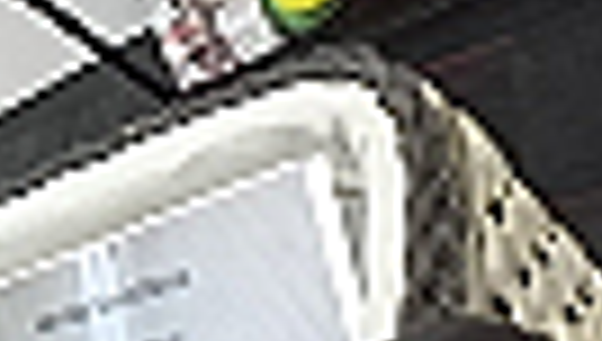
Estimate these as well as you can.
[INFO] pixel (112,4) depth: 1.7 m
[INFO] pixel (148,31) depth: 1.7 m
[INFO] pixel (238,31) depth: 1.2 m
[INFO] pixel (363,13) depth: 1.2 m
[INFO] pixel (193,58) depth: 1.3 m
